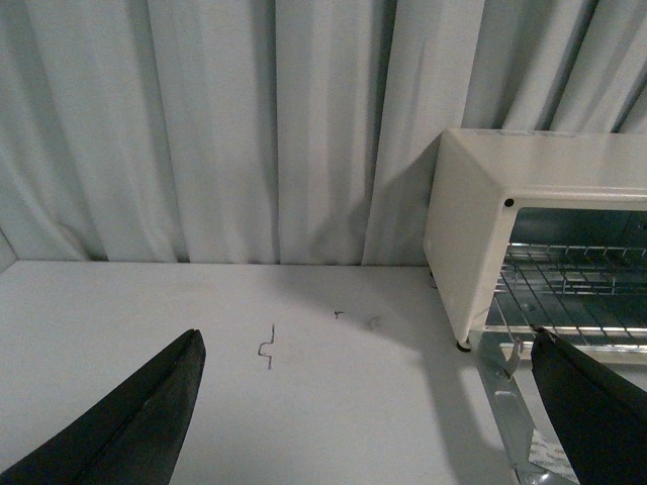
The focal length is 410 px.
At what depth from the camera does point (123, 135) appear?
18.61 inches

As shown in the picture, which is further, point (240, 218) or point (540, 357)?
point (240, 218)

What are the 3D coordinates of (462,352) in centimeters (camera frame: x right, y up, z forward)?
(15.5, -11.6, 44.8)

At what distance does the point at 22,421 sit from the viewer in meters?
0.365

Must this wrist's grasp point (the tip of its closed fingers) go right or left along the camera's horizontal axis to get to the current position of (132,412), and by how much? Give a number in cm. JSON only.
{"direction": "left", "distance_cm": 4.2}

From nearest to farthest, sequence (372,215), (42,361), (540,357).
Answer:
(540,357), (42,361), (372,215)

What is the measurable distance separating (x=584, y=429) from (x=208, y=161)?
1.570 ft

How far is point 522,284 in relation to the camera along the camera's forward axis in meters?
0.485

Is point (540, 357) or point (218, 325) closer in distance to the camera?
point (540, 357)

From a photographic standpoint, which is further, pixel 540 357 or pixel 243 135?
pixel 243 135

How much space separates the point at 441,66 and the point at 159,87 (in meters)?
0.312

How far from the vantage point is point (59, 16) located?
1.324ft

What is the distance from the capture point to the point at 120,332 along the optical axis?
46.5 cm

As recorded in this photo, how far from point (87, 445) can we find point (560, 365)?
0.093 m

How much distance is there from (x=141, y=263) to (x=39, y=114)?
22.1cm

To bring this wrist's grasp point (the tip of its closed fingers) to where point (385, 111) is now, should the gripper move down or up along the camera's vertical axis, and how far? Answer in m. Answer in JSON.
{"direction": "up", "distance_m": 0.177}

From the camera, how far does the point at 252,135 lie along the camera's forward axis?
0.481m

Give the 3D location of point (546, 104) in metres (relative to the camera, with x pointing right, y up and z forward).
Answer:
(0.266, 0.172, 0.477)

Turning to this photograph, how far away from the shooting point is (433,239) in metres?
0.510

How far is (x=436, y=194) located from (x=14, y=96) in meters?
0.504

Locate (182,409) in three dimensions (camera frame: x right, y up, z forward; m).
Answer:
(-0.031, -0.035, 0.088)

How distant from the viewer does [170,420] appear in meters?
0.083

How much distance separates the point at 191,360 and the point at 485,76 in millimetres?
482

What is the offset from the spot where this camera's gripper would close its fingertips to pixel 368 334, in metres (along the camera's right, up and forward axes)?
(0.044, -0.080, 0.371)

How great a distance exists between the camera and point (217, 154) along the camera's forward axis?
1.609ft

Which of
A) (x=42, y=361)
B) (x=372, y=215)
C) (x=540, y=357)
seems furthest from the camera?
(x=372, y=215)

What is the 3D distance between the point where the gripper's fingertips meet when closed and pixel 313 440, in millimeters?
297
